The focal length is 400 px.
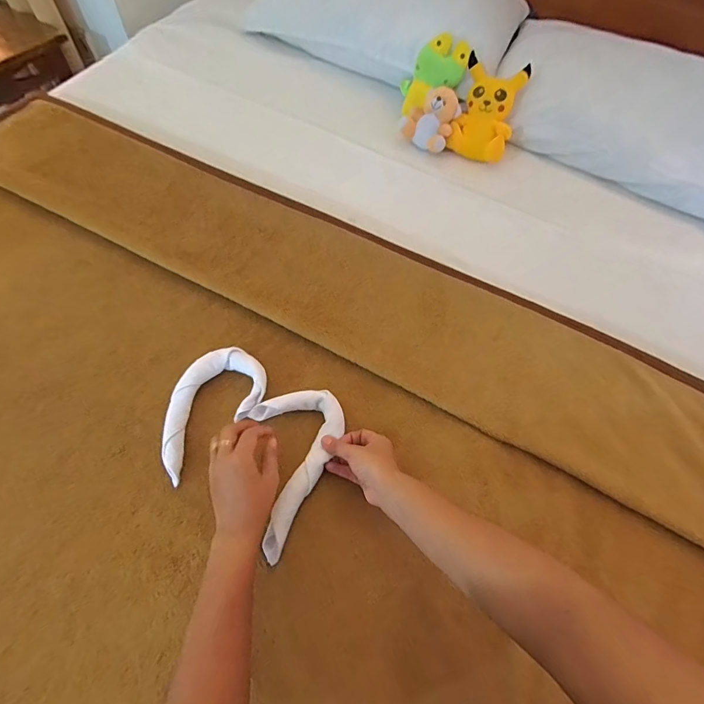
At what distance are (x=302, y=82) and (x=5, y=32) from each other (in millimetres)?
949

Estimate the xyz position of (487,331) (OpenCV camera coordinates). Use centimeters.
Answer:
(22.5, -3.3, 66.6)

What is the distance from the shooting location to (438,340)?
664mm

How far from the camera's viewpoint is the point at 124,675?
0.430 metres

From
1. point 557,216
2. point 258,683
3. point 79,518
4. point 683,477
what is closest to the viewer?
point 258,683

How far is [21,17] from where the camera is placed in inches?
47.54

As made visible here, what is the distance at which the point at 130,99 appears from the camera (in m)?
0.995

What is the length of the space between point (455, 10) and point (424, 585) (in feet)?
3.703

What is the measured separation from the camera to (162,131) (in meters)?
0.962

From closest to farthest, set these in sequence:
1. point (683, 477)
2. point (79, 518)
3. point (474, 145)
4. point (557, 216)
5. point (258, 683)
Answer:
point (258, 683) → point (79, 518) → point (683, 477) → point (557, 216) → point (474, 145)

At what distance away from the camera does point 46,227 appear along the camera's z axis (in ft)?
2.388

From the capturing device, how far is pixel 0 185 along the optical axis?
2.484 feet

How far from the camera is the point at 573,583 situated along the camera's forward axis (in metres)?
0.319

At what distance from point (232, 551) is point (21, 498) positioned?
29.2 centimetres

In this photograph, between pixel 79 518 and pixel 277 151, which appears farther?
pixel 277 151

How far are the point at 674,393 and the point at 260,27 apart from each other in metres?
1.266

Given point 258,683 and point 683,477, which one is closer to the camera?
point 258,683

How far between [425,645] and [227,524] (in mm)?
272

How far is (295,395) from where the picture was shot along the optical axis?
23.09 inches

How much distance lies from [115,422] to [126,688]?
1.007 ft

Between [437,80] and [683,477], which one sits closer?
[683,477]

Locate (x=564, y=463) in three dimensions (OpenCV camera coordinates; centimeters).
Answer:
(30.2, 15.9, 57.2)

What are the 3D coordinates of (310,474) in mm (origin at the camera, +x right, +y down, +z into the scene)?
(-55, 164, 538)
